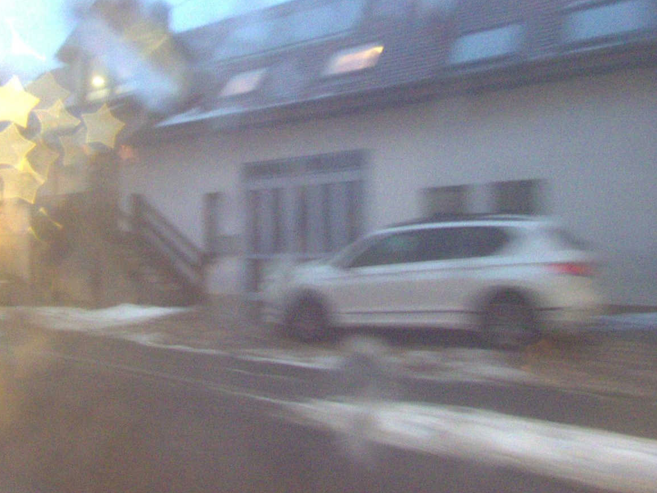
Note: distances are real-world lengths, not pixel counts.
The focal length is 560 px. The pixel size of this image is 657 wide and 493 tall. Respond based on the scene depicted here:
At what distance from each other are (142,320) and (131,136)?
507cm

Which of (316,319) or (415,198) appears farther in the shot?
(415,198)

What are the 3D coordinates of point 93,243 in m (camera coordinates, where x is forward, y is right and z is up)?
(11.96, -5.18, 0.06)

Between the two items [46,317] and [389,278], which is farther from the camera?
[46,317]

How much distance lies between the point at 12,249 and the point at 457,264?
43.8 ft

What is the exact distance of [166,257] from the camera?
1301 centimetres

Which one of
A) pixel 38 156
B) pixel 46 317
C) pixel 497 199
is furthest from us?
pixel 38 156

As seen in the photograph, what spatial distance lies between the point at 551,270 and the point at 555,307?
43cm

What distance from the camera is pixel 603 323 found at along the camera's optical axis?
735 centimetres

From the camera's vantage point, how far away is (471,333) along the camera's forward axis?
24.6ft

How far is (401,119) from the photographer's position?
10.5 m

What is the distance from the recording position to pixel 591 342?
7323 millimetres

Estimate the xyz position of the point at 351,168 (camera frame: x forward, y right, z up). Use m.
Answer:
(10.93, 0.43, 1.46)

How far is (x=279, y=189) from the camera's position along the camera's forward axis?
11.7m

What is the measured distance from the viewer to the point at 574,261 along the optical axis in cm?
701

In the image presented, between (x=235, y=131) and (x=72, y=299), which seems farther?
(x=72, y=299)

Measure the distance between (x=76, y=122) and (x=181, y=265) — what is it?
390 centimetres

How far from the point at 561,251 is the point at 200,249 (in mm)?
7838

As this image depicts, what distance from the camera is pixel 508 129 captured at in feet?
31.8

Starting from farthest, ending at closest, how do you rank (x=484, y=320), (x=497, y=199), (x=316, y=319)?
(x=497, y=199)
(x=316, y=319)
(x=484, y=320)

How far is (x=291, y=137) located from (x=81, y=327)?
5.48m

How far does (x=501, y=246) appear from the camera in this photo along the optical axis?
23.9 ft

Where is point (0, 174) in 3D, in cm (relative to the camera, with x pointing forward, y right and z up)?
(1578, -970, 208)
